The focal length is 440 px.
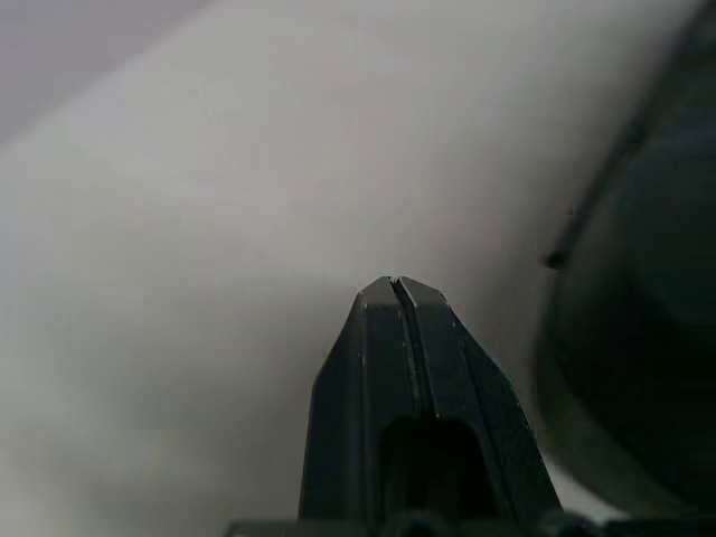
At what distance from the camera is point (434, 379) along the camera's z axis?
0.063 meters

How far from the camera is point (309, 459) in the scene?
0.057m

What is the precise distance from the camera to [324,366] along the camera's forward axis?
7.0 cm

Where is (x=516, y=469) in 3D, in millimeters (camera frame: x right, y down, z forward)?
(20, 26, 56)

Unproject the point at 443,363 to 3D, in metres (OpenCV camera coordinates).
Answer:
(0.013, 0.014, 0.065)

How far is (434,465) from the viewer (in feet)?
0.202

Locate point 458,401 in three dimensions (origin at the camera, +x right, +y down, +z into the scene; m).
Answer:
(0.014, 0.018, 0.061)

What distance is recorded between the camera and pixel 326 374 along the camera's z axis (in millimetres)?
68

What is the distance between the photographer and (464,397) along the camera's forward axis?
6.2cm

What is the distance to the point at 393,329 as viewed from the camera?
7.0cm

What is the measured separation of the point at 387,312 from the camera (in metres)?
0.072

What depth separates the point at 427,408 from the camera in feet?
0.199
